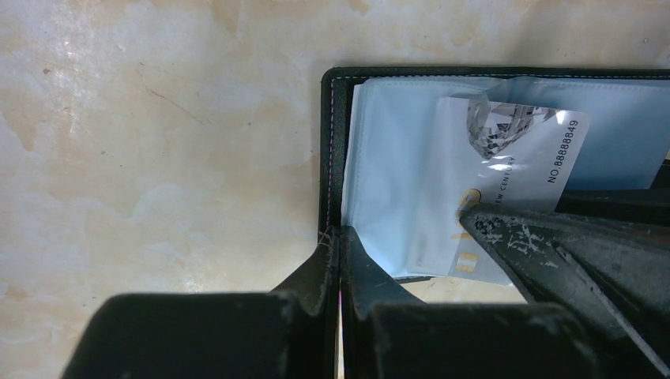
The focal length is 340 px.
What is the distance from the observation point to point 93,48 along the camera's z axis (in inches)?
4.13

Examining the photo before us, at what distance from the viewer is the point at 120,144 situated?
0.119 metres

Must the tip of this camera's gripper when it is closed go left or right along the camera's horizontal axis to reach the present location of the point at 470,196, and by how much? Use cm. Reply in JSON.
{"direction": "right", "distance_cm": 5.5}

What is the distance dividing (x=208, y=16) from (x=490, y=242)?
0.130 m

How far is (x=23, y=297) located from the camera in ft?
0.445

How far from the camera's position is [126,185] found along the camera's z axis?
125 mm

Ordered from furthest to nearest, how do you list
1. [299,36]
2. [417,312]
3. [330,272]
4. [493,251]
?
1. [493,251]
2. [299,36]
3. [330,272]
4. [417,312]

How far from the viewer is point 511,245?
0.422 ft

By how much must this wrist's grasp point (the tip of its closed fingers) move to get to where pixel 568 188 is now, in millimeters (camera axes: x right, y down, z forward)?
(103, -20, 3)

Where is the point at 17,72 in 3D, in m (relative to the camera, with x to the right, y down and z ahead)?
(-0.099, -0.036, 0.104)

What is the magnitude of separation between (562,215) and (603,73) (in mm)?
71

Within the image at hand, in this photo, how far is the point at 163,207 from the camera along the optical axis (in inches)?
5.19

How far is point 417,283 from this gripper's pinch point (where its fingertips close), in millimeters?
59

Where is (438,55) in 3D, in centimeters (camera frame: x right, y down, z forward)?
(3.7, -5.1, 12.9)

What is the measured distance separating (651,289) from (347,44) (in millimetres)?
117

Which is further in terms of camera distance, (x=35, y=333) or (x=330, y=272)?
(x=35, y=333)

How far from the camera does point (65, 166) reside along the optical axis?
0.387 ft

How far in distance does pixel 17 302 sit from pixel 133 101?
0.099m

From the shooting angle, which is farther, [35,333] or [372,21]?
[35,333]

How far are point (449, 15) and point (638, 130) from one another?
0.322ft

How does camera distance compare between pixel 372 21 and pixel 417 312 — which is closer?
pixel 417 312

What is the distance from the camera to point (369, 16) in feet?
0.386

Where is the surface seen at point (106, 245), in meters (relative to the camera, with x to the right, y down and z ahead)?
(-0.093, 0.022, 0.134)

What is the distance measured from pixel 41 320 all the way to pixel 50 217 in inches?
2.03

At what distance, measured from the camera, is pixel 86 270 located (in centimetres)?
13.6

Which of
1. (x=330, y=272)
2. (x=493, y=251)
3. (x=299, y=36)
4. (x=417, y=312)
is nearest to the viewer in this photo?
(x=417, y=312)

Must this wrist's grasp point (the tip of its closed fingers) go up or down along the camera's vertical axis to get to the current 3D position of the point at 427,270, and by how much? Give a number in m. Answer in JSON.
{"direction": "down", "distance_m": 0.020}
